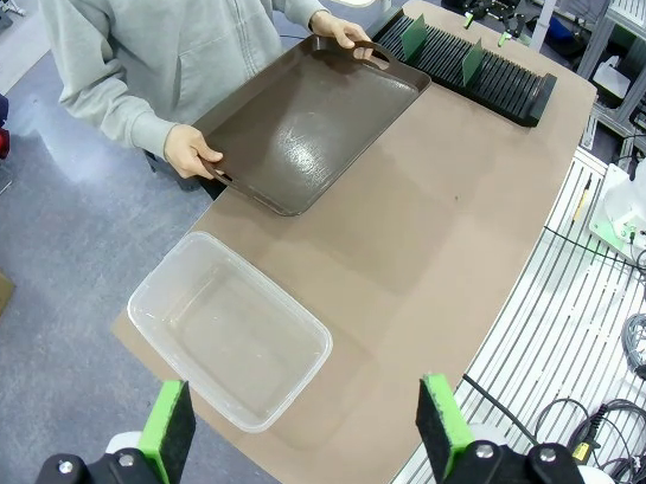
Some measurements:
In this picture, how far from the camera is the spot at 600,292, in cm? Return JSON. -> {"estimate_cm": 87.0}
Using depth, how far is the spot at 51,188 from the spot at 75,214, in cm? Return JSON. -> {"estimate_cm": 28.4}
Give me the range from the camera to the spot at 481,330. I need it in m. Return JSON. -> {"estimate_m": 0.732}
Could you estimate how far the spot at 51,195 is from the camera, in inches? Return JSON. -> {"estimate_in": 77.3}
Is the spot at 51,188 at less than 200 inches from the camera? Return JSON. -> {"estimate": true}
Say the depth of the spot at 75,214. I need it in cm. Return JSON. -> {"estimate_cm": 190.1}
